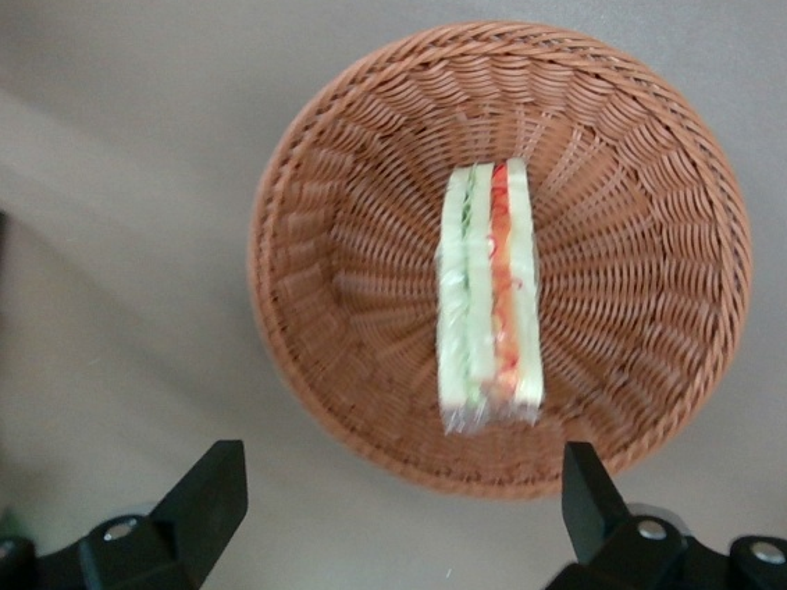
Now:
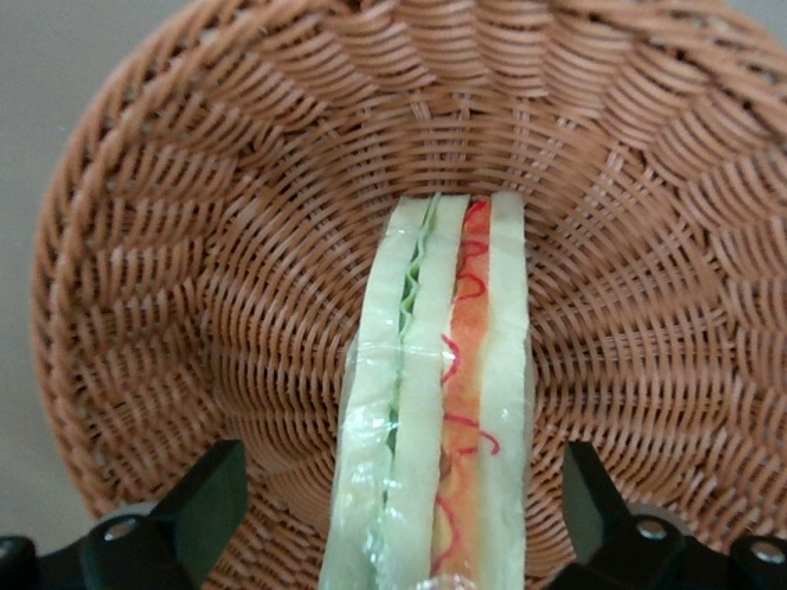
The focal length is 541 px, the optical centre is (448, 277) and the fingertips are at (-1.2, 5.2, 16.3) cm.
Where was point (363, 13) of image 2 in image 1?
[430, 69]
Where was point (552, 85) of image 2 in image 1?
[535, 95]
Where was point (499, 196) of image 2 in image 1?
[511, 161]
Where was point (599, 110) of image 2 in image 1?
[564, 106]
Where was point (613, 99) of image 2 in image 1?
[570, 99]
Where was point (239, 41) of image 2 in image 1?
[367, 89]
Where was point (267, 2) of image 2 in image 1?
[382, 68]
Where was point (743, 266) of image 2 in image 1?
[657, 188]
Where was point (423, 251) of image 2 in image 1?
[471, 195]
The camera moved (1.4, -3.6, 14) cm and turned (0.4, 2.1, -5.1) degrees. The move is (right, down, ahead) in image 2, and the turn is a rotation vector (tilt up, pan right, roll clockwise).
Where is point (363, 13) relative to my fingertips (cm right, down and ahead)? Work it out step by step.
In image 1: (430, 69)
Lens distortion: small
Without the rotation = (430, 69) rotated by (-0.4, -2.1, 5.1) degrees = (429, 71)
Shift in x = 429 - 363 = 66 px
Pixels from centre = 429 - 448 = -19 px
Depth = (focal length * move right - pixels from centre * move ahead) / shift = (541 * 1.4 - (-19) * 14) / 66 = (757.4 - (-266)) / 66 = 1023.4 / 66 = 15.5 cm
Right of the camera = (x - centre x) * depth / focal length = (363 - 448) * 15.5 / 541 = -2.4 cm
Down from the camera = (y - centre y) * depth / focal length = (13 - 277) * 15.5 / 541 = -7.6 cm
From the fingertips = (right, down, depth) - fingertips = (-2.4, -7.6, 15.5) - (-1.2, 5.2, 16.3) = (-1.2, -12.8, -0.8) cm
Would the fingertips close on that exact spot? no
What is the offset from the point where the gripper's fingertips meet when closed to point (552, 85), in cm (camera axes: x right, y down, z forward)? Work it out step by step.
In image 1: (535, 95)
Lens distortion: small
Without the rotation = (535, 95) rotated by (-0.4, -2.1, 5.1) degrees = (530, 108)
Shift in y = 108 - 85 = 23 px
Pixels from centre = 108 - 277 = -169 px
Depth = (focal length * move down - pixels from centre * move ahead) / shift = (541 * (-3.6) - (-169) * 14) / 23 = (-1947.6 - (-2366)) / 23 = 418.4 / 23 = 18.2 cm
Right of the camera = (x - centre x) * depth / focal length = (552 - 448) * 18.2 / 541 = 3.5 cm
Down from the camera = (y - centre y) * depth / focal length = (85 - 277) * 18.2 / 541 = -6.5 cm
From the fingertips = (right, down, depth) - fingertips = (3.5, -6.5, 18.2) - (-1.2, 5.2, 16.3) = (4.7, -11.7, 1.9) cm
Would the fingertips close on that exact spot? no
